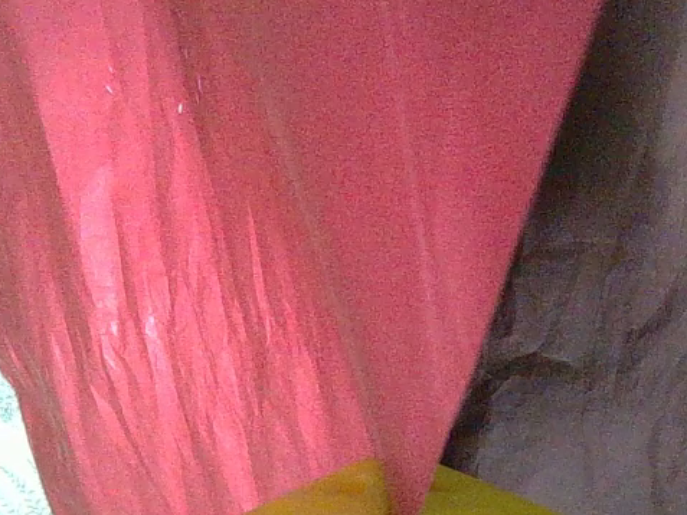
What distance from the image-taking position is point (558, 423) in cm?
16.7

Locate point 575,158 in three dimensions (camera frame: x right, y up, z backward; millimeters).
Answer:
(58, 25, -138)

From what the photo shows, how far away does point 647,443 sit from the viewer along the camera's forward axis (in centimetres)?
15.5

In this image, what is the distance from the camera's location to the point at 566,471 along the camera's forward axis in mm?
170

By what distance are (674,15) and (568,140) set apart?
1.36 inches

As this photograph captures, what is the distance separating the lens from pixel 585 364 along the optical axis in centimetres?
15.7

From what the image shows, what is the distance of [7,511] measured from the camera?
0.377 m

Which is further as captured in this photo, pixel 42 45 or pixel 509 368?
pixel 42 45

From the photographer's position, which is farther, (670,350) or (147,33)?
(147,33)

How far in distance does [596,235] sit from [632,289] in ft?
0.061

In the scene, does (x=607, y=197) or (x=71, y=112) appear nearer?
(x=607, y=197)

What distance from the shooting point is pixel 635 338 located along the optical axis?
0.148 metres

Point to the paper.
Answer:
(278, 213)

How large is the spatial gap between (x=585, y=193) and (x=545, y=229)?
0.014 m

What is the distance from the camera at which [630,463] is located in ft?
0.523

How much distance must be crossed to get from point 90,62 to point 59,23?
0.060ft

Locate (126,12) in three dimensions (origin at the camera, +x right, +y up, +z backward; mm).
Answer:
(-74, 84, -199)

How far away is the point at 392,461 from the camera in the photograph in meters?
0.086
